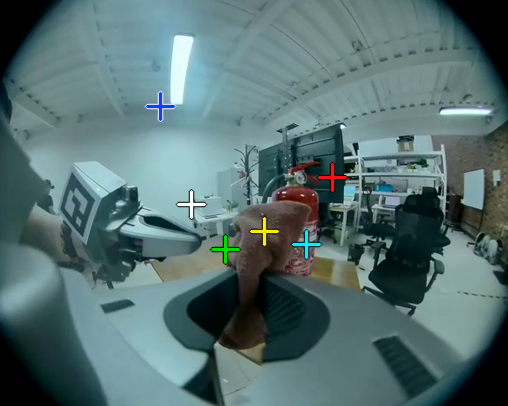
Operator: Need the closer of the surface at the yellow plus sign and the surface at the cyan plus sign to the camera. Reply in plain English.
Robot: The surface at the yellow plus sign, by the look of it.
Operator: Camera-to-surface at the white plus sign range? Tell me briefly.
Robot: About 2.363 m from the camera.
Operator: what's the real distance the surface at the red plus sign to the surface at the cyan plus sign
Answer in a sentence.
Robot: It comes to 0.948 m.
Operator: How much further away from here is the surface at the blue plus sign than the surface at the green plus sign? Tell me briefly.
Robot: About 0.907 m further away.
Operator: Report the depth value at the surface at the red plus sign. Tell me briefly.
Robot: Somewhere near 0.976 m.
